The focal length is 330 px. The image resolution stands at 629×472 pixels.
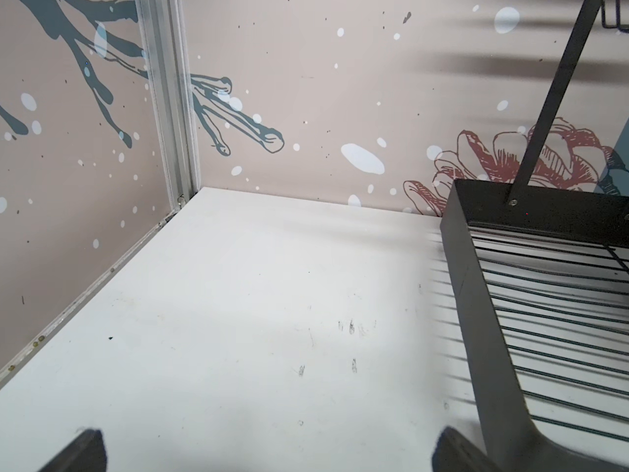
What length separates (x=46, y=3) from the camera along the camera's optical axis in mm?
276

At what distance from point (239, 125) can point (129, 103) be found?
0.491 feet

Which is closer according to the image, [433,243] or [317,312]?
[317,312]

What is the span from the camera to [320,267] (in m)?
0.353

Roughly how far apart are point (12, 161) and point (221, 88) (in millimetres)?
278

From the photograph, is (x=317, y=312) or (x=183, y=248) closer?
(x=317, y=312)

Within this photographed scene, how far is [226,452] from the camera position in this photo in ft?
0.625

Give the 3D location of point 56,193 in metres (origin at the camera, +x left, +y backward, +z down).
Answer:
(0.262, -0.304, -0.041)

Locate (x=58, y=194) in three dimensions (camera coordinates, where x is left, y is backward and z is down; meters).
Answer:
(0.262, -0.308, -0.041)

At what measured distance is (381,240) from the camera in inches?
15.90

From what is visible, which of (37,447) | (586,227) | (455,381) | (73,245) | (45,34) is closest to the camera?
(37,447)

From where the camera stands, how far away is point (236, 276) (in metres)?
0.328

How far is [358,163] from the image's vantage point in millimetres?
490

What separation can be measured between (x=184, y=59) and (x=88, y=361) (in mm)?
384

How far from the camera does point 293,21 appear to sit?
0.422 meters

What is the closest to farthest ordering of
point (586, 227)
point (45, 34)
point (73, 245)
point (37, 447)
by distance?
point (37, 447), point (45, 34), point (73, 245), point (586, 227)

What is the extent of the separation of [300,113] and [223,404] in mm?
368

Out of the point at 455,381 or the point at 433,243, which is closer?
the point at 455,381

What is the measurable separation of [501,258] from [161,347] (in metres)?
0.348

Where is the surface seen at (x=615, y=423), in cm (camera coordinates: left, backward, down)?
(-19.2, -24.2, 11.4)

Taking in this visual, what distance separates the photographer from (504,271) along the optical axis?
1.205 ft

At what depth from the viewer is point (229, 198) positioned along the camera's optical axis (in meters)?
0.468

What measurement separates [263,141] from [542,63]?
33.7cm
